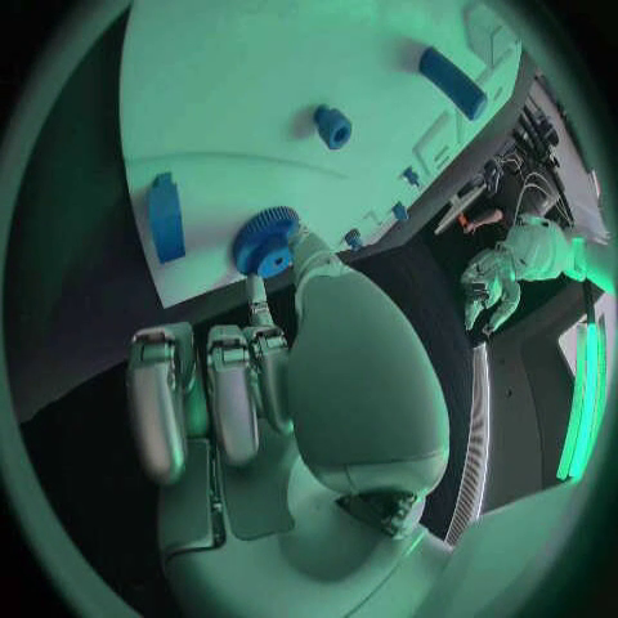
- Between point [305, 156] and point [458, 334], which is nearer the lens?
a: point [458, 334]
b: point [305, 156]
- b
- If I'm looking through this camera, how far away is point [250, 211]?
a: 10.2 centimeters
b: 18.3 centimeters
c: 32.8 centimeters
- a
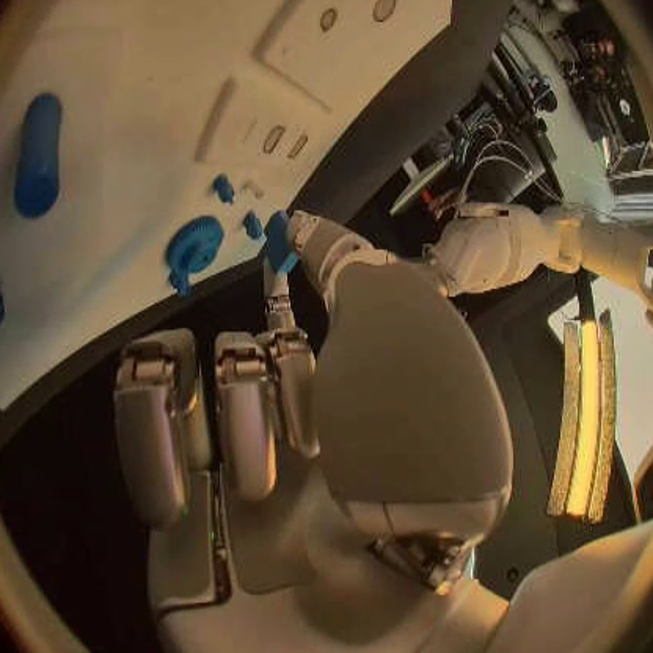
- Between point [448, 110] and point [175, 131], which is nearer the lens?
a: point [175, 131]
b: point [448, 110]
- a
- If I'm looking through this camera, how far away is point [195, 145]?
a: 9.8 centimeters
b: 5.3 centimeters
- a
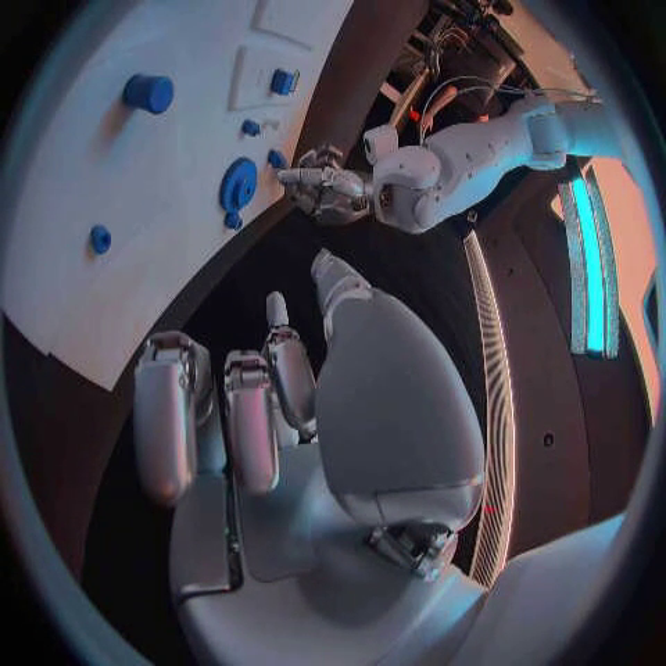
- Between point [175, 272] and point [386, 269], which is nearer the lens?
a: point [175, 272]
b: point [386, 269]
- a
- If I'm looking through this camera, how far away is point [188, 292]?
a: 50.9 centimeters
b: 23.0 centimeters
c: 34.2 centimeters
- b
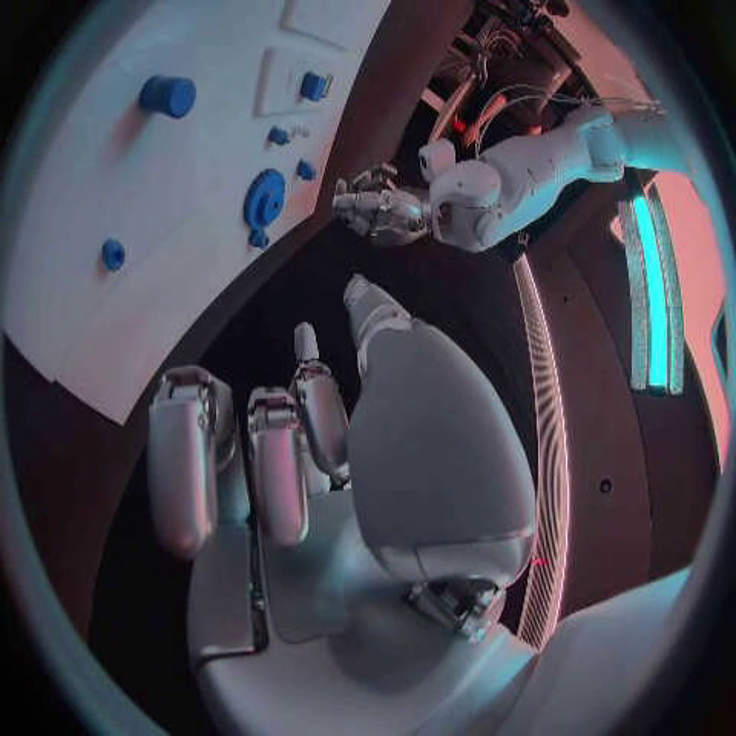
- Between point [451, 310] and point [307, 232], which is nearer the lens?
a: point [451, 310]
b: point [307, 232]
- b
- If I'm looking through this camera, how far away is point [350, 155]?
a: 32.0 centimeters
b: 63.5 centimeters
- a
